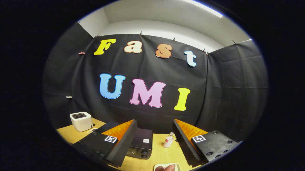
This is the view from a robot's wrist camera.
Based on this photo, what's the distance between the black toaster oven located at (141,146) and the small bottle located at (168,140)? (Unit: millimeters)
249 millimeters
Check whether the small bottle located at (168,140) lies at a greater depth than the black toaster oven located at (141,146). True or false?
true
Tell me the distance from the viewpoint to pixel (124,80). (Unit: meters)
0.779 meters
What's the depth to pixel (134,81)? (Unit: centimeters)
78.3 centimeters
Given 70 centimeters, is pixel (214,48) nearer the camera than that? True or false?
false
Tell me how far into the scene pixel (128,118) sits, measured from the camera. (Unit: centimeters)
75.7 centimeters
